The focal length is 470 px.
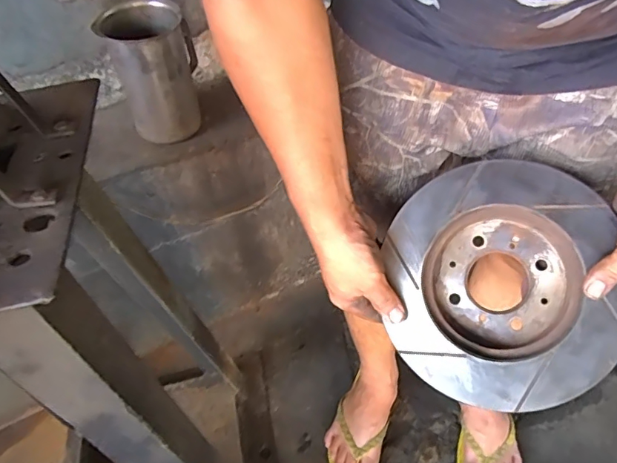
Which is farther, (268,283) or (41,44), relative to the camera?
(268,283)

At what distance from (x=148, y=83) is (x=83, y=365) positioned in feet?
1.620

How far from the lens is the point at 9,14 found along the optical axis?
0.761 m

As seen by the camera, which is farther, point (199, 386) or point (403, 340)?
point (199, 386)

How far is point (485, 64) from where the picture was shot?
1.456ft

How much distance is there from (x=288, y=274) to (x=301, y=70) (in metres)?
0.818

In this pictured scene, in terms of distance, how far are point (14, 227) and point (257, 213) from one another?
25.76 inches

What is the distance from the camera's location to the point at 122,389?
49.5cm

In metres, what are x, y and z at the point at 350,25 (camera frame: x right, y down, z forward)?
(0.044, -0.216, 0.494)

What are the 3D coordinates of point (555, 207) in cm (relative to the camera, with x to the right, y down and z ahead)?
(25.0, -2.4, 46.3)

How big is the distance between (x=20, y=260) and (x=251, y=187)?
60.7 centimetres

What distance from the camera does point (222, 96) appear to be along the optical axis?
980 mm

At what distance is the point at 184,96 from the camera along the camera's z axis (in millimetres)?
807

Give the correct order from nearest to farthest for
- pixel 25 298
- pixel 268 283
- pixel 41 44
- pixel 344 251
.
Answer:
pixel 25 298
pixel 344 251
pixel 41 44
pixel 268 283

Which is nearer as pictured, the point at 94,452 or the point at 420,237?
the point at 420,237

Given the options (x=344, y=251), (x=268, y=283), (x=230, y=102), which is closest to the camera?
(x=344, y=251)

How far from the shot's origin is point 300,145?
43.0cm

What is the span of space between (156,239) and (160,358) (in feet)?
1.091

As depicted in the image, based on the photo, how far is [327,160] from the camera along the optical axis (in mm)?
454

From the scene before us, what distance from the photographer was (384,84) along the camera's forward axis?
503 mm

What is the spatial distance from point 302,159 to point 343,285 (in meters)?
0.137

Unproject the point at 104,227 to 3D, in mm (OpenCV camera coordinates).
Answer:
(-238, -5, 571)

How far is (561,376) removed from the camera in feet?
1.481
